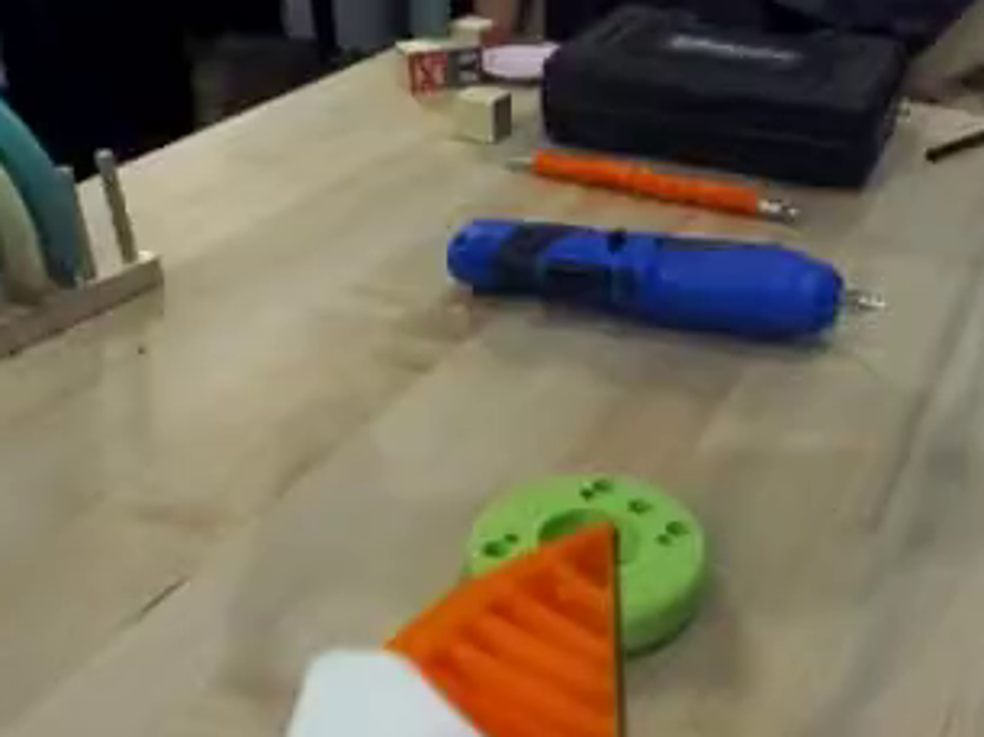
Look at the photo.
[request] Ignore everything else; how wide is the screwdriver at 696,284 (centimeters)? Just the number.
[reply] 4.3
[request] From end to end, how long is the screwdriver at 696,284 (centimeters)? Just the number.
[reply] 23.6
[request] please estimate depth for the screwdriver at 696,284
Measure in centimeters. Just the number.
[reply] 58.2
